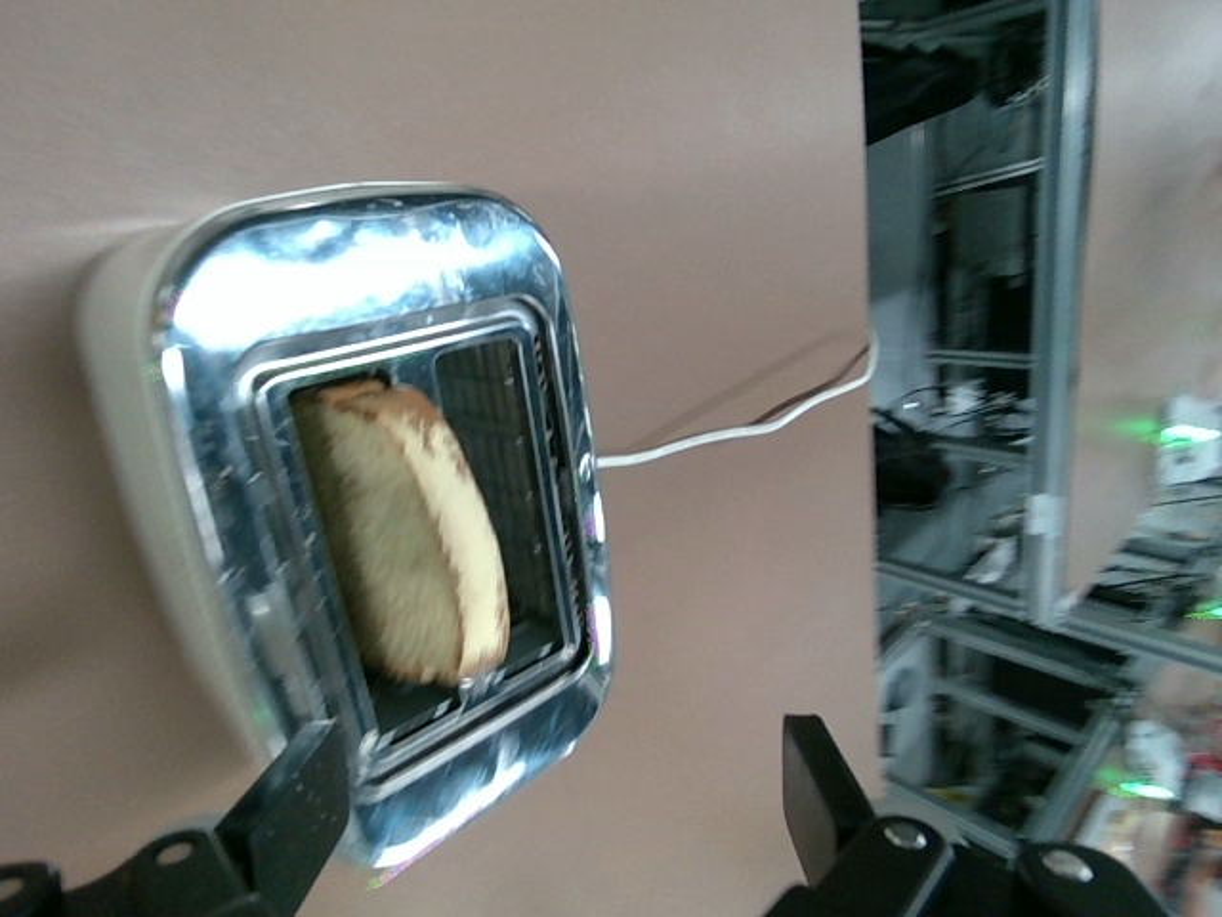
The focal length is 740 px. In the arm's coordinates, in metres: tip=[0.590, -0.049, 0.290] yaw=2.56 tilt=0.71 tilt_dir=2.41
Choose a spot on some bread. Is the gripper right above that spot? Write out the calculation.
Bread: pixel (413, 545)
Going straight down, the gripper lands at: (336, 570)
Gap right in the image ≈ 0.011 m
Gap up in the image ≈ 0.017 m
Image right, in the arm's axes = (cos(yaw), sin(yaw)) = (cos(2.56), sin(2.56)) = (-0.836, 0.549)
Image up, in the arm's axes = (-sin(yaw), cos(yaw)) = (-0.549, -0.836)
Move = gap right × image right + gap up × image up = 0.011 × (-0.836, 0.549) + 0.017 × (-0.549, -0.836) = (-0.019, -0.008) m
New position = tip + move = (0.590, -0.049) + (-0.019, -0.008) = (0.571, -0.057) m
Distance to move = √((-0.019)² + (-0.008)²) = 0.021 m
Lined up (within 0.02 m)? 0.021 ≥ 0.02, so no
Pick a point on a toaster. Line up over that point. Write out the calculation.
Toaster: pixel (426, 287)
Going straight down, the gripper lands at: (336, 570)
Gap right in the image ≈ 0.033 m
Gap up in the image ≈ 0.098 m
Image right, in the arm's axes = (cos(yaw), sin(yaw)) = (cos(2.56), sin(2.56)) = (-0.836, 0.549)
Image up, in the arm's axes = (-sin(yaw), cos(yaw)) = (-0.549, -0.836)
Move = gap right × image right + gap up × image up = 0.033 × (-0.836, 0.549) + 0.098 × (-0.549, -0.836) = (-0.081, -0.064) m
New position = tip + move = (0.590, -0.049) + (-0.081, -0.064) = (0.509, -0.113) m
Distance to move = √((-0.081)² + (-0.064)²) = 0.103 m
Lined up to begin with (within 0.02 m)? 0.103 ≥ 0.02, so no
